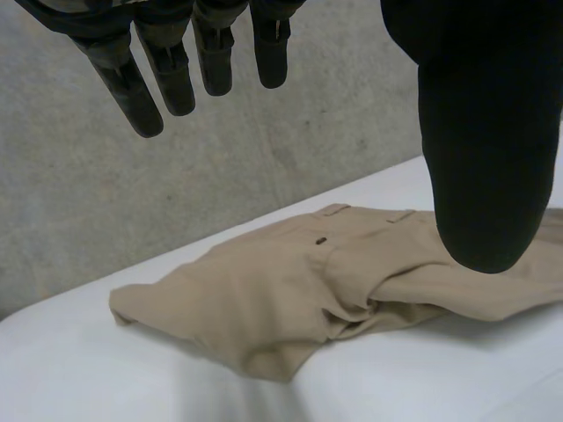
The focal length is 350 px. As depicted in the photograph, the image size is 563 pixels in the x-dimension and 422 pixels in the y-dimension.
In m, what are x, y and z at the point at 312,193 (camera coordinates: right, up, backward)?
(0.066, 0.043, -0.749)

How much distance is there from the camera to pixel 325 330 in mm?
328

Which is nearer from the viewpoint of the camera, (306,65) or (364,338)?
(364,338)

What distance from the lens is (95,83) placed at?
572mm

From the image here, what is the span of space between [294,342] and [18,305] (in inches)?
22.61

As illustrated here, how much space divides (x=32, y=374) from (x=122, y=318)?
0.371 ft

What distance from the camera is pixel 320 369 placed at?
0.311m

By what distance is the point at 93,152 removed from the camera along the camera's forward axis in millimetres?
598

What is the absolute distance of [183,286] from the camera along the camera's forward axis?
39.9 centimetres

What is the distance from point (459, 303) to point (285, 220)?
34.6 centimetres

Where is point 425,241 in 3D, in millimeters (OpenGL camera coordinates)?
(147, -28, -355)

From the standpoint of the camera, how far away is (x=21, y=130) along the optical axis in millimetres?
557

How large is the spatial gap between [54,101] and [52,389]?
17.25 inches

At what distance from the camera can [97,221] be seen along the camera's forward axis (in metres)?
0.628

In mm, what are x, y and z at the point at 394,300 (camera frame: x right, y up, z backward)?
(101, -78, -311)

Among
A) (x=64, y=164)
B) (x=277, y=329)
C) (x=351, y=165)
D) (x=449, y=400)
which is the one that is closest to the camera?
(x=449, y=400)

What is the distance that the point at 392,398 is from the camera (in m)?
0.266

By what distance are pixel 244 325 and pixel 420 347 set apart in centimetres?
16.2

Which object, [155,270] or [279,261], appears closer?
[279,261]

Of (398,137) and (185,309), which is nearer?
(185,309)

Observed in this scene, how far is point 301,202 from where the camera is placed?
29.01 inches

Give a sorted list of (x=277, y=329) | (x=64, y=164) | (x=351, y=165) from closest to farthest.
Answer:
(x=277, y=329) → (x=64, y=164) → (x=351, y=165)

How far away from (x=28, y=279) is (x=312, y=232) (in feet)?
1.701
